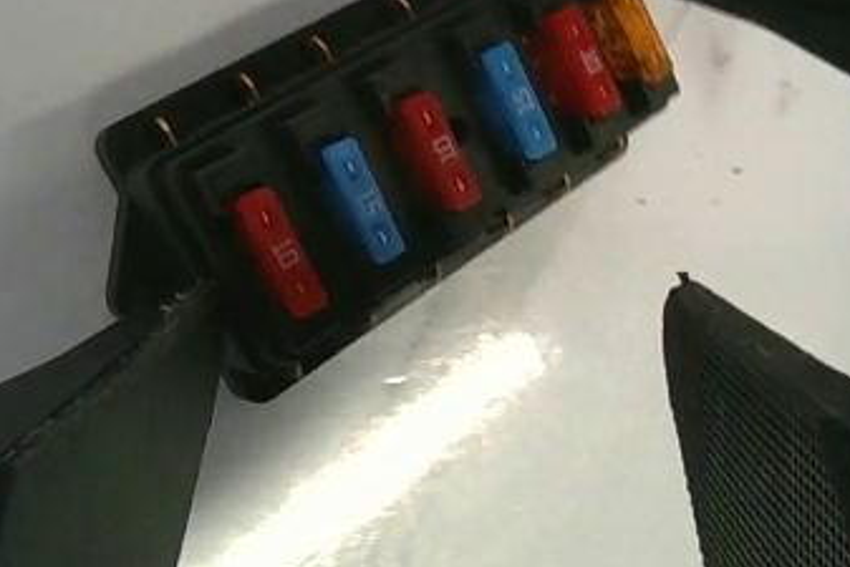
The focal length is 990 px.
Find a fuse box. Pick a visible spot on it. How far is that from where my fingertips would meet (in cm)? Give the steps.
Where the fingertips would meet: at (400, 294), depth ~ 15.0 cm
Fuse box: at (359, 157), depth ~ 15.6 cm
Forward = object depth - fingertip depth = 15.6 - 15.0 = 0.6 cm
Right of the fingertips ~ -0.7 cm
Down from the fingertips ~ -2.1 cm
Total distance = sqrt(forward**2 + right**2 + down**2) = sqrt(0.6**2 + (-0.7)**2 + (-2.1)**2) = 2.3 cm
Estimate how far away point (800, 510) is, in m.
0.093
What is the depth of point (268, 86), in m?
0.164
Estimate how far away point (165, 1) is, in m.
0.167
